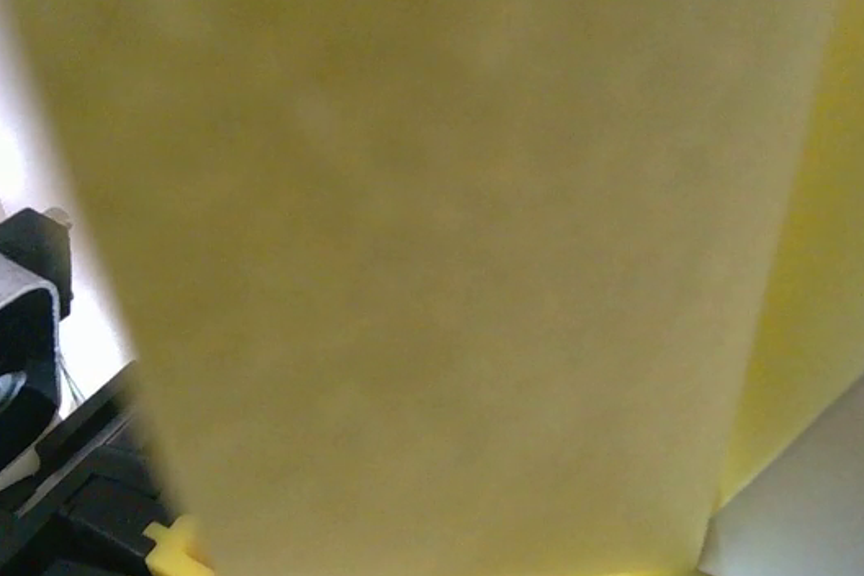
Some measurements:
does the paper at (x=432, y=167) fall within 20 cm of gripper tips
Yes.
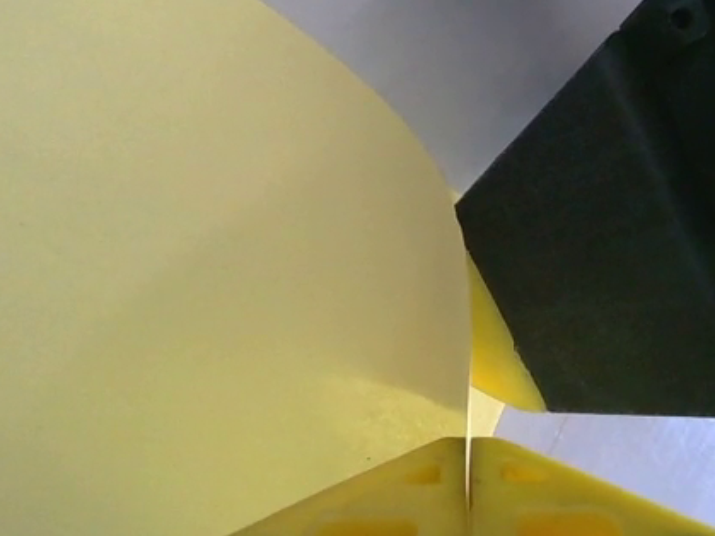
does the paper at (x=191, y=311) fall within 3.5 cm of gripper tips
No.
